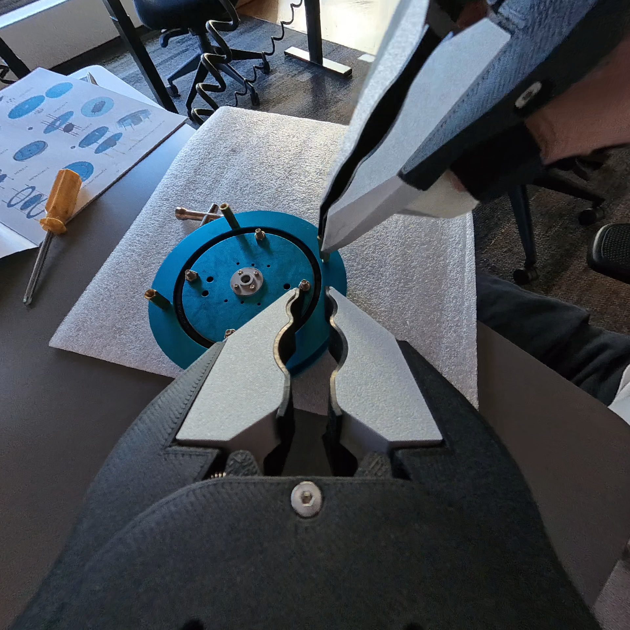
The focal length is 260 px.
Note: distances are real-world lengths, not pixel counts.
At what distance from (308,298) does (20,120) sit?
0.463 metres

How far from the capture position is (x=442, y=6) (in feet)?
0.313

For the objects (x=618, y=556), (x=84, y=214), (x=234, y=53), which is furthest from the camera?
(x=234, y=53)

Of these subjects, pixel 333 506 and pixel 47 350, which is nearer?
pixel 333 506

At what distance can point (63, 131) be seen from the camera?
0.315m

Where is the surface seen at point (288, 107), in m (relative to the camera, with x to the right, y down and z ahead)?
(-0.157, -1.237, 1.575)

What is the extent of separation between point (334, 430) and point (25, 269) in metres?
0.309

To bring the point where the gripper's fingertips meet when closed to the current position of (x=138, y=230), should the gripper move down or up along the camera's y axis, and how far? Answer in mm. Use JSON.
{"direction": "up", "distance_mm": 60}

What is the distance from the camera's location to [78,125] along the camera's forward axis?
317 mm

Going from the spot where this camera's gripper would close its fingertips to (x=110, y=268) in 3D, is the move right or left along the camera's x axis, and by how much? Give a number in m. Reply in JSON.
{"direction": "left", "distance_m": 0.166}

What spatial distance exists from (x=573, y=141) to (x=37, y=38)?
341.1 centimetres

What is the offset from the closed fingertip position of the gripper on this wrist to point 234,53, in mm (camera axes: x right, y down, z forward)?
(-498, -1604, 1484)

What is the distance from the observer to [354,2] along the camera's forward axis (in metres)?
2.120

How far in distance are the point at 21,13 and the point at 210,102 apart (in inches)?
71.14

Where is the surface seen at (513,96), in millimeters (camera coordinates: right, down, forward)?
(51, -56, 68)

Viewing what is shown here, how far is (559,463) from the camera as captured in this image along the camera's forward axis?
12.8 cm

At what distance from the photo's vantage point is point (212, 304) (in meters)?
0.158

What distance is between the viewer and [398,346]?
0.304 feet

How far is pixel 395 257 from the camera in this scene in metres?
0.189

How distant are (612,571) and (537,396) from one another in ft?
0.233

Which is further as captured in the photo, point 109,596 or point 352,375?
point 352,375

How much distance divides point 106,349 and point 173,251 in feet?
0.275

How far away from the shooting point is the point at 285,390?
7.7 cm

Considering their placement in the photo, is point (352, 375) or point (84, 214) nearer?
point (352, 375)

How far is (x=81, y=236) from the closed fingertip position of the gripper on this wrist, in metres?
0.236

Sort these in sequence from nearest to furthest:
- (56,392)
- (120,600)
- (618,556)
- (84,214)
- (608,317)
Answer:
(120,600), (618,556), (56,392), (84,214), (608,317)

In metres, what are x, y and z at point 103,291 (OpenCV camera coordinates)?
(-0.164, -0.018, 0.206)
